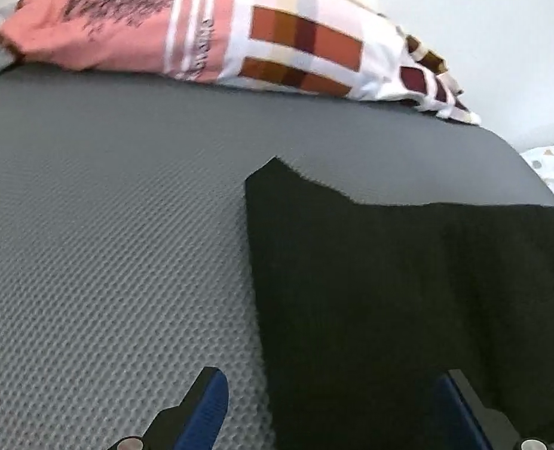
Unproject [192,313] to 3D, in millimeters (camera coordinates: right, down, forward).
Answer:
(-53, 53, 222)

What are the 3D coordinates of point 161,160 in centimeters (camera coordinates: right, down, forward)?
(-10.6, -6.0, 32.4)

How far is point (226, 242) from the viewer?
0.889 ft

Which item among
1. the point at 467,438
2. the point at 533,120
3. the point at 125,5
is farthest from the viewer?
the point at 533,120

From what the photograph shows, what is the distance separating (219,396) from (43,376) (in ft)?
0.438

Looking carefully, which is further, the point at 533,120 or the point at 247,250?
the point at 533,120

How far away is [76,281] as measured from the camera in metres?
0.214

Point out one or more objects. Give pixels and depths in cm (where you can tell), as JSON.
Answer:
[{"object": "bed", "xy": [30, 243], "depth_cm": 22.7}, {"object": "pants", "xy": [407, 326]}, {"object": "checked quilt", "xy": [233, 22], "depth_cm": 40.2}]

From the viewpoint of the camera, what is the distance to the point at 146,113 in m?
0.377

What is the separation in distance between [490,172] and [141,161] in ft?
1.656

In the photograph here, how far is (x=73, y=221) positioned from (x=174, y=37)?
0.256 m

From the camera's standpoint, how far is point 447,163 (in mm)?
485

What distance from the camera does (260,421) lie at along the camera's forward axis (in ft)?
0.593

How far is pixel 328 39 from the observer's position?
454 mm

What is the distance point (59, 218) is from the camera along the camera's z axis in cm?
25.0

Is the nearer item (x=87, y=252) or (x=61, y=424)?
(x=61, y=424)

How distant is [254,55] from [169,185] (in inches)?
8.60

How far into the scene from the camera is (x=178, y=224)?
0.273m
